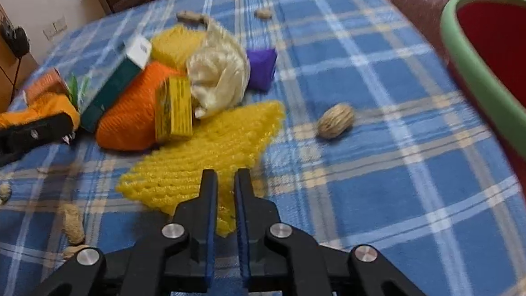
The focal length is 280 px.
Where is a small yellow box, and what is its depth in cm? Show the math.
Position in the image: (173, 101)
Opposite edges: (173, 76), (173, 140)
Apparent size = 140 - 76 = 64 px
Physical size ≈ 4.3 cm
Depth = focal length × physical size / apparent size = 280 × 4.3 / 64 = 18.8 cm
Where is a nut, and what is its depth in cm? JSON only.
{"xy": [336, 120], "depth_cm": 16.9}
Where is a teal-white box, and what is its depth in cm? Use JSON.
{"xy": [132, 60], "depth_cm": 20.6}
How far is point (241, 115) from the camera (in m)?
0.169
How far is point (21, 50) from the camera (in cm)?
127.2
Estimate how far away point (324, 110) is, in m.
0.194
